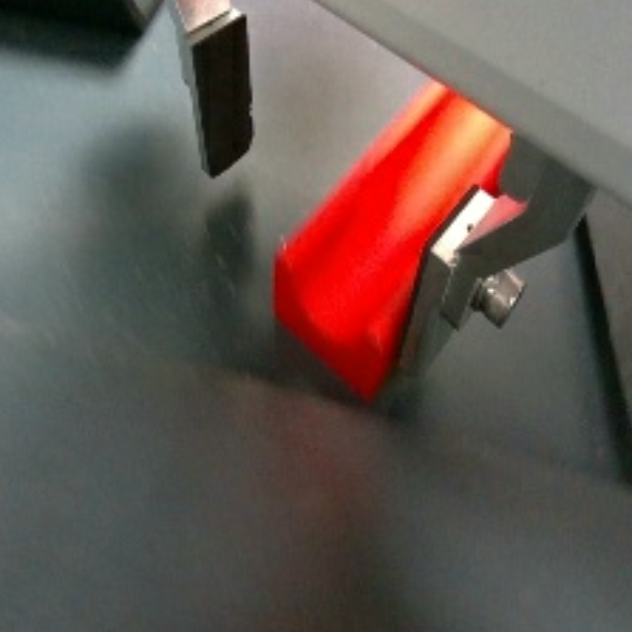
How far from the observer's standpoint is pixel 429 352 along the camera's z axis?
130 millimetres

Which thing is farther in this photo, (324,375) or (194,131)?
(194,131)

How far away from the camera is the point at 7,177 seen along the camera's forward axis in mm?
169

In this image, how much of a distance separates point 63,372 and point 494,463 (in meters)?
0.107

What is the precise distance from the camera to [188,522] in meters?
0.065

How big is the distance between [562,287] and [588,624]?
12.0 centimetres

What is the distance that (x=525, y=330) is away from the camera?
15.5cm

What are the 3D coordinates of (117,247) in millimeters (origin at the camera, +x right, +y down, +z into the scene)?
(-72, -19, 157)

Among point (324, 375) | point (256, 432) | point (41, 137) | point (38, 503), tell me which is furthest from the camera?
point (41, 137)

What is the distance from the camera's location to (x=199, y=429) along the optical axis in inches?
3.65

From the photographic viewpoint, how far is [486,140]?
167 millimetres

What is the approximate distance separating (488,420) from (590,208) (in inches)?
3.21

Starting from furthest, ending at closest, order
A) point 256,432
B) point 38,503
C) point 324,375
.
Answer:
point 324,375
point 256,432
point 38,503

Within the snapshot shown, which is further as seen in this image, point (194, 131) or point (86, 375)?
point (194, 131)

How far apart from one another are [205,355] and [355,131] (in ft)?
0.348

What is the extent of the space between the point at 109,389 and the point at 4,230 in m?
0.096

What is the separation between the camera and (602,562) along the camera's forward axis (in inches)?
3.20

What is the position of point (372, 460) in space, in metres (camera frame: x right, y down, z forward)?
(0.012, 0.024, 0.098)

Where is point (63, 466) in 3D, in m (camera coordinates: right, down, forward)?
(-0.041, 0.019, 0.070)

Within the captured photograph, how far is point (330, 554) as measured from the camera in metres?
0.066

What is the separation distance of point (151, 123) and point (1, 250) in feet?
0.239

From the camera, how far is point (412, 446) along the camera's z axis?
110 mm

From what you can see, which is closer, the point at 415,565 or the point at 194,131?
the point at 415,565
